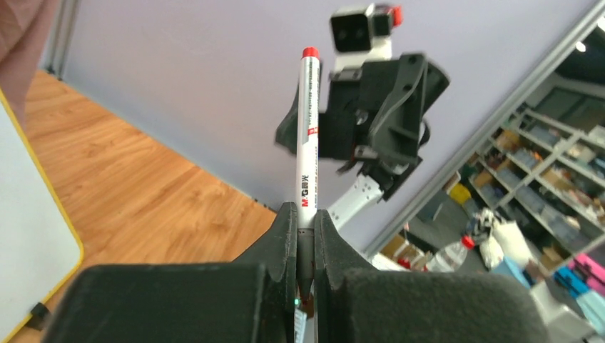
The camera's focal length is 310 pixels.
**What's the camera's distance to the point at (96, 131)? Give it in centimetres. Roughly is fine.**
70

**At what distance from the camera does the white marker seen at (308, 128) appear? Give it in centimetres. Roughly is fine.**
15

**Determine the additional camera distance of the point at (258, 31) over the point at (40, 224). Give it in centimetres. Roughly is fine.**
36

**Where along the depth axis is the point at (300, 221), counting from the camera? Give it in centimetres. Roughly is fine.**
13

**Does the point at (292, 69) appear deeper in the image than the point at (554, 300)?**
Nope.

